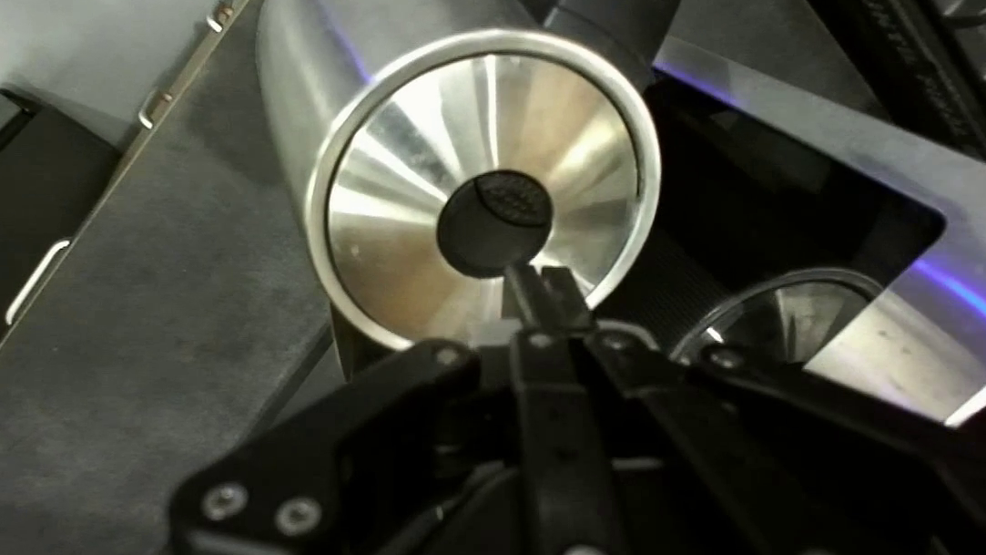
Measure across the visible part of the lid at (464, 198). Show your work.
Physical size ≈ 10.2 cm
Endpoints: (325, 234), (637, 154)
Apparent size = √((637 − 325)² + (234 − 154)²) = 322 px
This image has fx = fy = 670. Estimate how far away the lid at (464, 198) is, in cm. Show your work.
Depth = focal length × physical size ÷ apparent size = 670 × 10.2 ÷ 322 = 21.2 cm
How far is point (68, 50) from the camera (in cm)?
118.0
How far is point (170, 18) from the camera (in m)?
1.191
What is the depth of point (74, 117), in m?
1.233
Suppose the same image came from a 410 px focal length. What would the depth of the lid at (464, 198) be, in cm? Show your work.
Depth = focal length × physical size ÷ apparent size = 410 × 10.2 ÷ 322 = 13.0 cm
